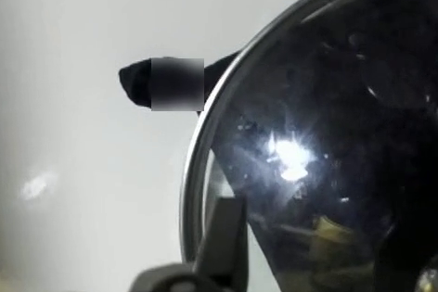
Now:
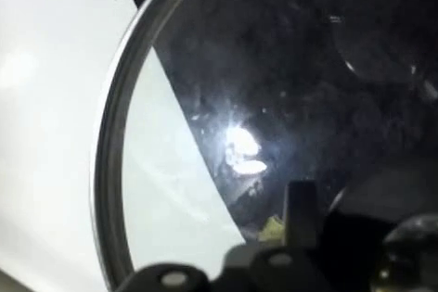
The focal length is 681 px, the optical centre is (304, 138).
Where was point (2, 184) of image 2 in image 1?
out of view
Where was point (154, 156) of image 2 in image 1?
out of view
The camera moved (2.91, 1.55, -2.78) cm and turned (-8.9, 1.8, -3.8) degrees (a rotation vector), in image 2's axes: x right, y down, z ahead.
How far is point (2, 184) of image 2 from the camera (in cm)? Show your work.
Same point in image 1: out of view, so can't triangulate
Depth ~ 29.6 cm
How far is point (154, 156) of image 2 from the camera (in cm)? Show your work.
Same point in image 1: out of view, so can't triangulate
Depth ~ 20.2 cm
